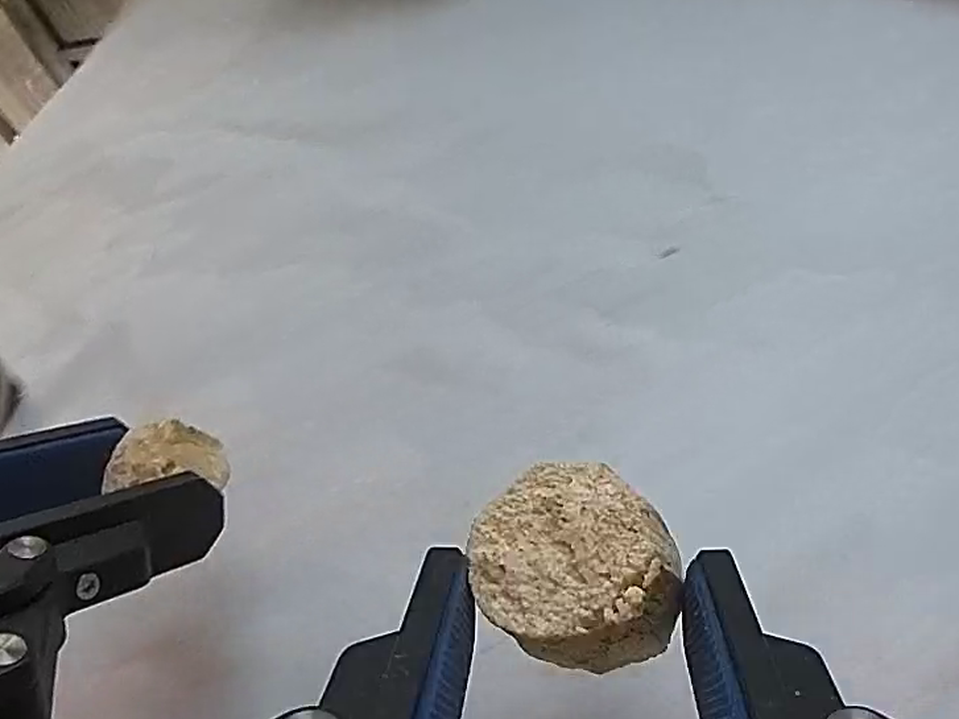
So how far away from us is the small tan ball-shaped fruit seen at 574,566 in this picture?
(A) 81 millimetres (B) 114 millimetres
B
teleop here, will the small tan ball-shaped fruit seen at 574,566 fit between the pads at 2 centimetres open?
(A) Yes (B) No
B
